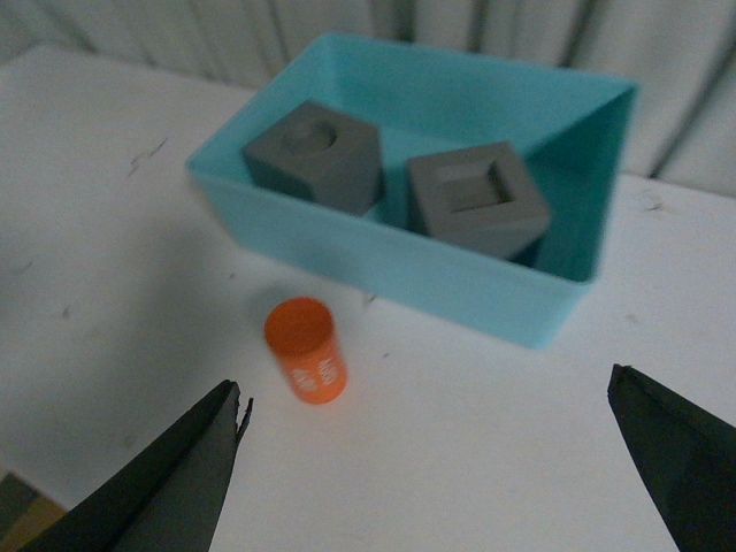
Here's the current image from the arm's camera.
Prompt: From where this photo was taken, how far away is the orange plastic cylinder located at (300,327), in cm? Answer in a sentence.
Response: Relative to the camera, the orange plastic cylinder located at (300,327) sits at a depth of 29.7 centimetres.

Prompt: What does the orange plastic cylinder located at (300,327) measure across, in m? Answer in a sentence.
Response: Width-wise, the orange plastic cylinder located at (300,327) comes in at 0.040 metres.

